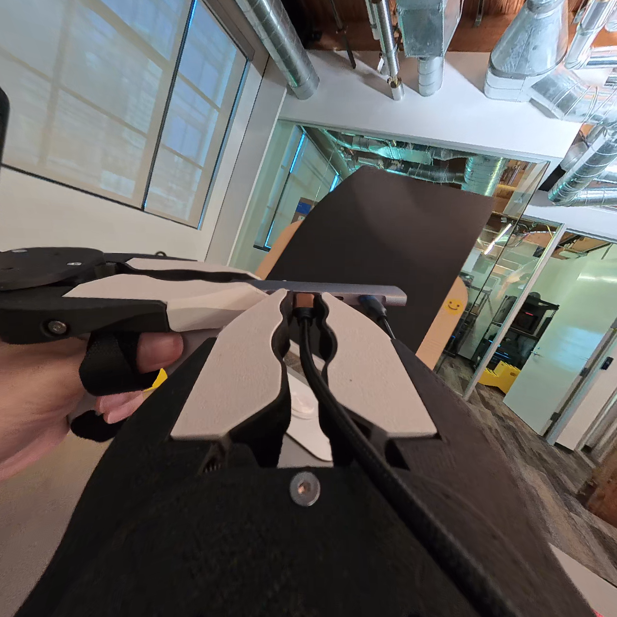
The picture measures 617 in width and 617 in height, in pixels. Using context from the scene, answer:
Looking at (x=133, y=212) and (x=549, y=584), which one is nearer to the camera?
(x=549, y=584)

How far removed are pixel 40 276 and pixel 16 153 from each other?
2958mm

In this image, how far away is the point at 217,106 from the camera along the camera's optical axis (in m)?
2.97

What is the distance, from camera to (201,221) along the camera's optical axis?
10.931 ft

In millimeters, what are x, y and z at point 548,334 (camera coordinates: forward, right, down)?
(3795, 3517, 379)

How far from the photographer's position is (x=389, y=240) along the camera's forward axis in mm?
448

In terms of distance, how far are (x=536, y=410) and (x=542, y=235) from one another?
101.99 inches

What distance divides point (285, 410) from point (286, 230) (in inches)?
18.42

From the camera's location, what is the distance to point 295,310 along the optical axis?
12.9cm

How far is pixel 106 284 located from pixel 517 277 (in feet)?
20.33

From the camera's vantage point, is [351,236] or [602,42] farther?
[602,42]

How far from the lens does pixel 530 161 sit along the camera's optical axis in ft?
7.22

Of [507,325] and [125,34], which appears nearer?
[125,34]

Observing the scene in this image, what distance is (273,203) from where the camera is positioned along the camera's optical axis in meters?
4.40

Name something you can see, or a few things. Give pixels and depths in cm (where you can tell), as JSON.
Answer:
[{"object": "dark panel", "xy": [384, 254], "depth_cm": 43.8}, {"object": "black braided cable", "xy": [337, 410]}, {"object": "copper-coloured usb-c plug", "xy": [303, 300], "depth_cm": 13.4}]

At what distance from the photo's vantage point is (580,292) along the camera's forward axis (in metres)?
3.55

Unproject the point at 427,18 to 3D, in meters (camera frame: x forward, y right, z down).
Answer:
(1.765, 0.812, -1.975)

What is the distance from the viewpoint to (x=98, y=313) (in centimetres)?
10.1
